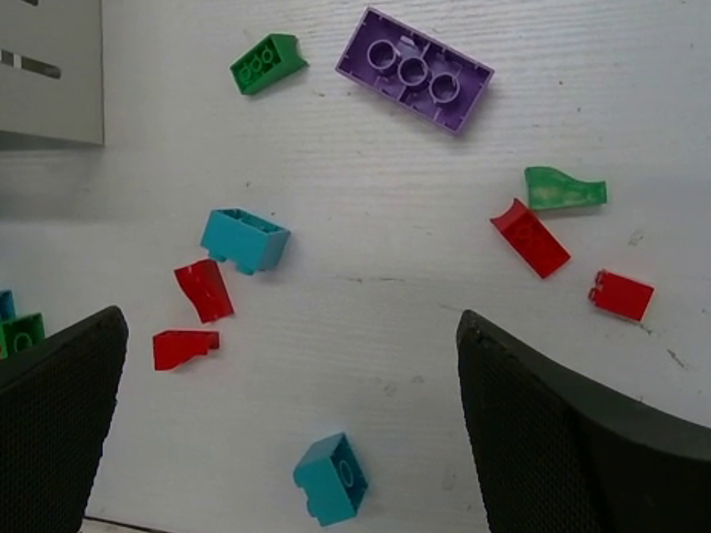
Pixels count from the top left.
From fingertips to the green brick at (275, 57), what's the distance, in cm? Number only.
17.9
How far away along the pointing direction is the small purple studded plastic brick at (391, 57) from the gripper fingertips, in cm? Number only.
16.2
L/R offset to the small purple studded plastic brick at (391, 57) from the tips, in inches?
right 1.6
